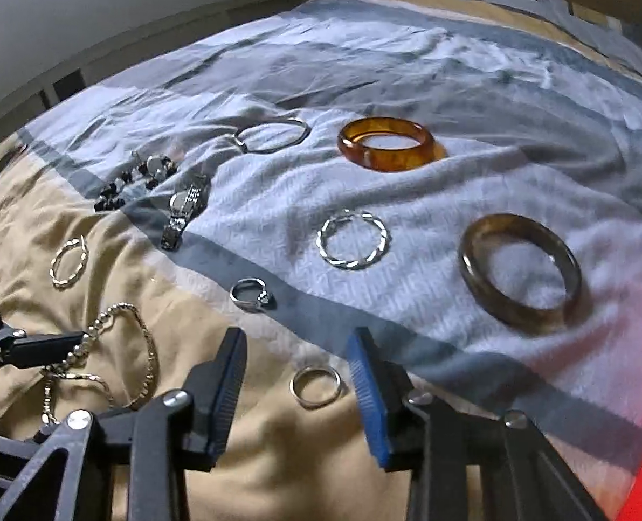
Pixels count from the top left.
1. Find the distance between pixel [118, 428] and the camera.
Approximately 2.5 inches.
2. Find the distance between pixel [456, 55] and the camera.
Approximately 16.9 inches.
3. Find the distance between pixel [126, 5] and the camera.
Approximately 33.5 inches.
